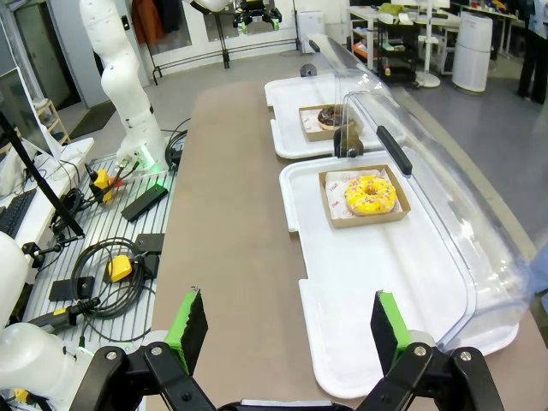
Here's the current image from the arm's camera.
Operator: To set a cup at the far right of the pair in the image, next to which object should it go, the metal grid or the yellow donut? Answer in JSON.
Robot: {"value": "the yellow donut"}
Operator: By the rule that equal-sized things look smaller with distance, which of two equal-sized objects at these positions would seem largest, the yellow donut or the metal grid? Answer in JSON.
Robot: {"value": "the yellow donut"}
Operator: Suppose the robot wants the yellow donut to leave its view as fast as possible. Should it rotate the camera left or right? Answer in JSON.
Robot: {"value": "left"}
